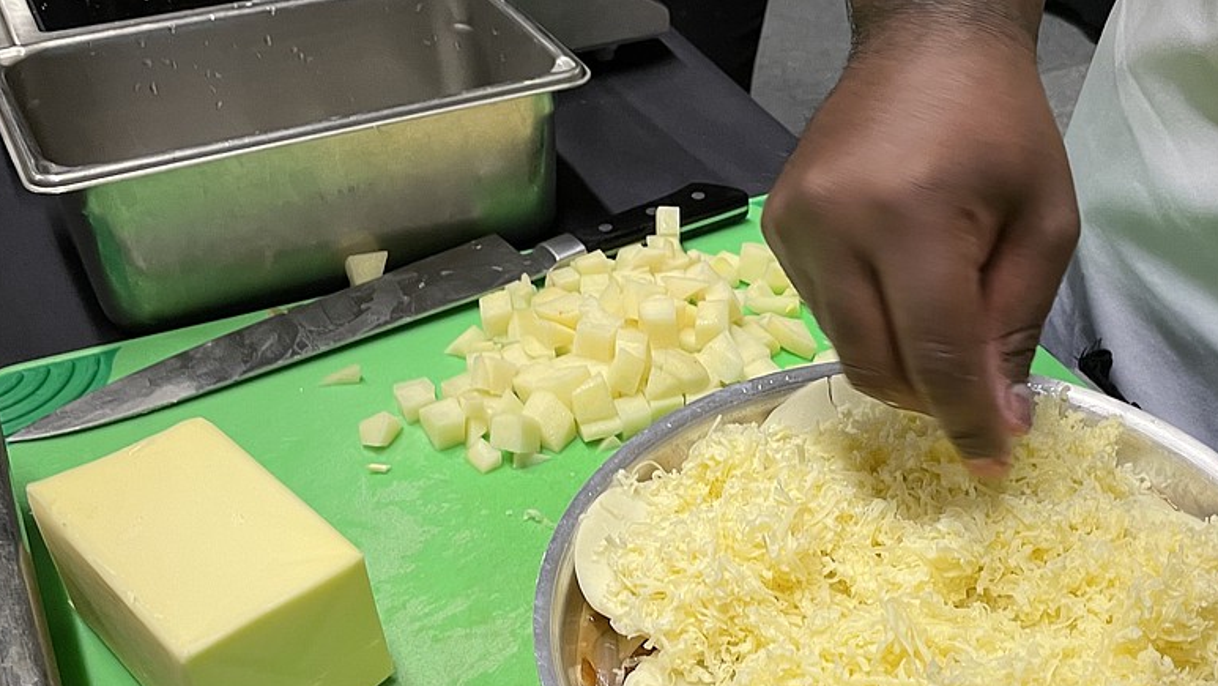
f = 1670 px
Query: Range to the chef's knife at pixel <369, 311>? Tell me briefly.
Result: Depth: 0.724 m.
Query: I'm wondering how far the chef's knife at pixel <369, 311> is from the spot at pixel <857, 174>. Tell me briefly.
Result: Close to 0.302 m.
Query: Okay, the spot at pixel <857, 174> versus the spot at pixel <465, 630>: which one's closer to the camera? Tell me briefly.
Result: The nearer one is the spot at pixel <857, 174>.
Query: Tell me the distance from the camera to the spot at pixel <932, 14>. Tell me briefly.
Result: That's 0.534 m.
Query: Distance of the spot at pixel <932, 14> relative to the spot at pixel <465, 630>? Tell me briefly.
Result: Looks like 0.270 m.
